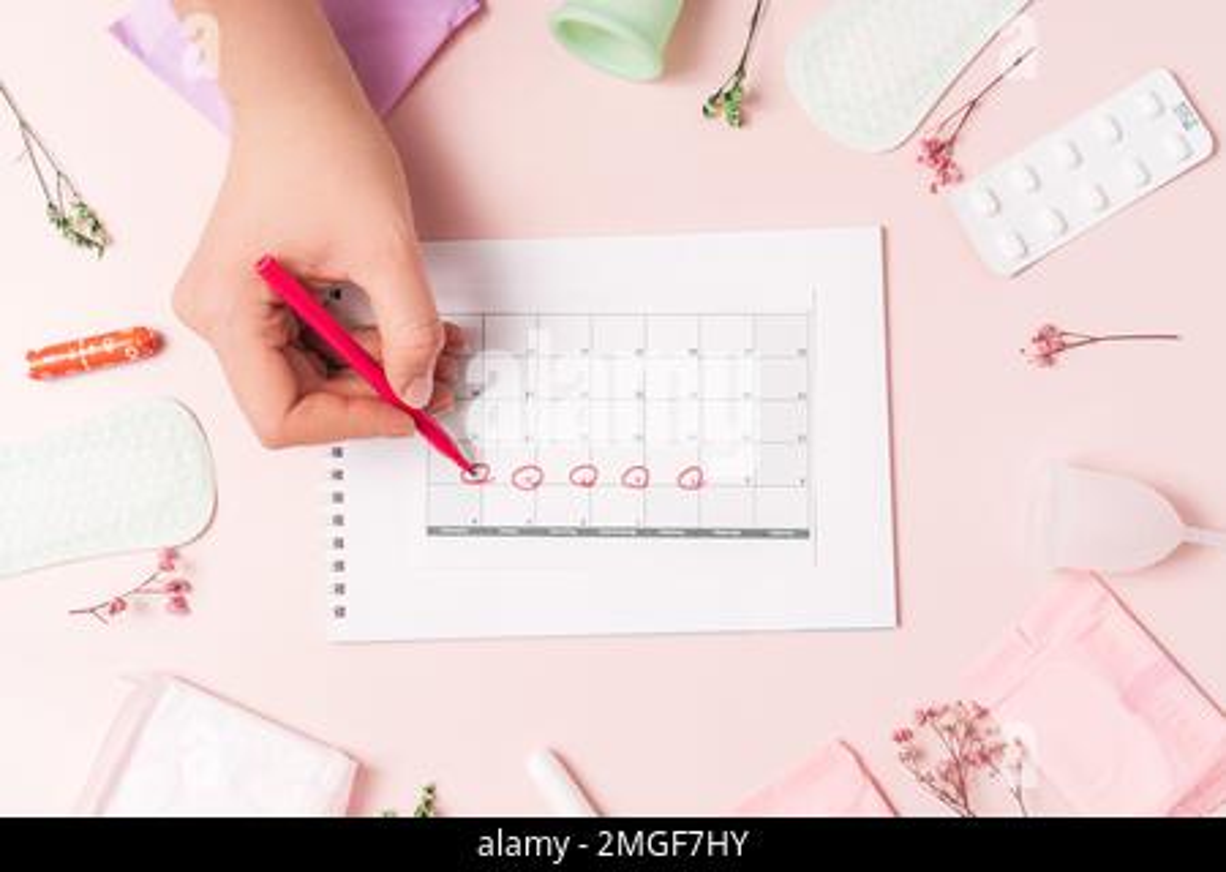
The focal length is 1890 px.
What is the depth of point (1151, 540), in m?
0.69
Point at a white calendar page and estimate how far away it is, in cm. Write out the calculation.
Location: (636, 448)
Edges: (331, 540), (881, 371)
Size in pixels = √((881 − 331)² + (540 − 371)²) = 575 px
Real size ≈ 21.7 cm
Depth = focal length × real size ÷ size in pixels = 1890 × 21.7 ÷ 575 = 71.3 cm
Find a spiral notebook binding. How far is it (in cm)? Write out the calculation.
Location: (336, 532)
Edges: (336, 445), (336, 619)
Size in pixels = 619 − 445 = 174 px
Real size ≈ 6.6 cm
Depth = focal length × real size ÷ size in pixels = 1890 × 6.6 ÷ 174 = 71.7 cm
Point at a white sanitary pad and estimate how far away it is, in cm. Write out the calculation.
Location: (211, 761)
Edges: (102, 750), (352, 777)
Size in pixels = √((352 − 102)² + (777 − 750)²) = 251 px
Real size ≈ 9.5 cm
Depth = focal length × real size ÷ size in pixels = 1890 × 9.5 ÷ 251 = 71.5 cm
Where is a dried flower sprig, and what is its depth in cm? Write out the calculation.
Location: (1074, 341)
Edges: (1023, 350), (1181, 336)
Size in pixels = √((1181 − 1023)² + (350 − 336)²) = 159 px
Real size ≈ 5.9 cm
Depth = focal length × real size ÷ size in pixels = 1890 × 5.9 ÷ 159 = 70.1 cm
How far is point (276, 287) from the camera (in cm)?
65.5
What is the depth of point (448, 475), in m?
0.71
